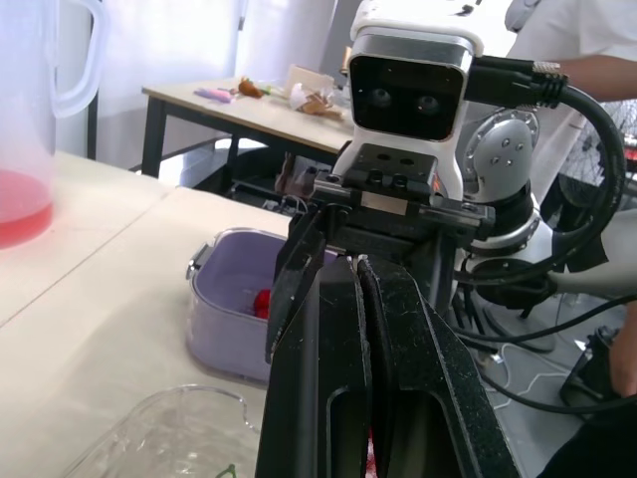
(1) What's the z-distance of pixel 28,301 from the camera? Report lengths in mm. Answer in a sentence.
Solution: The camera is separated from pixel 28,301 by 344 millimetres.
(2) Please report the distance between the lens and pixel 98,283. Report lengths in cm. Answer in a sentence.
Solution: From the lens, pixel 98,283 is about 38.9 centimetres away.
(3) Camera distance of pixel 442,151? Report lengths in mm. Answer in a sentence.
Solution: Pixel 442,151 appears at a camera distance of 159 millimetres.
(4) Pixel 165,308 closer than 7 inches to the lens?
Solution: no
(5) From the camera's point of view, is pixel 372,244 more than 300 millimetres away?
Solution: no
